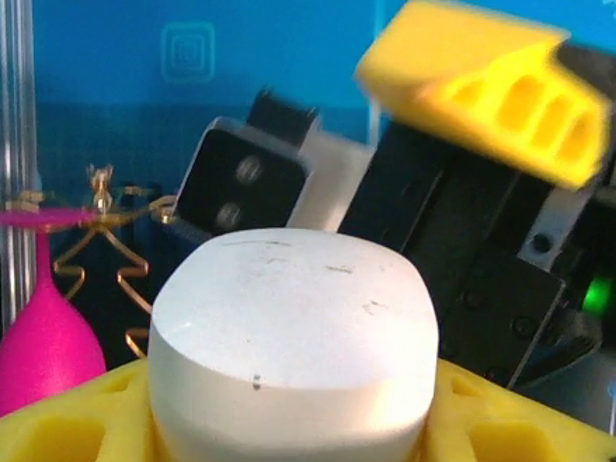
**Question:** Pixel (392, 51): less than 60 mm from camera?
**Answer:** no

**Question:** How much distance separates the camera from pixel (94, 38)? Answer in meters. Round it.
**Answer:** 0.72 m

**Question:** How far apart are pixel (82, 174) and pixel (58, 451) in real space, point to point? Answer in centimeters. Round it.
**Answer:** 74 cm

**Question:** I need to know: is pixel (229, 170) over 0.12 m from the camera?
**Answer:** yes

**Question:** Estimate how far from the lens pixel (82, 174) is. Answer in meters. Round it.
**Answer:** 0.75 m

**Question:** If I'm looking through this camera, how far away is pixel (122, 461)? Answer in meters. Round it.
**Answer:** 0.06 m

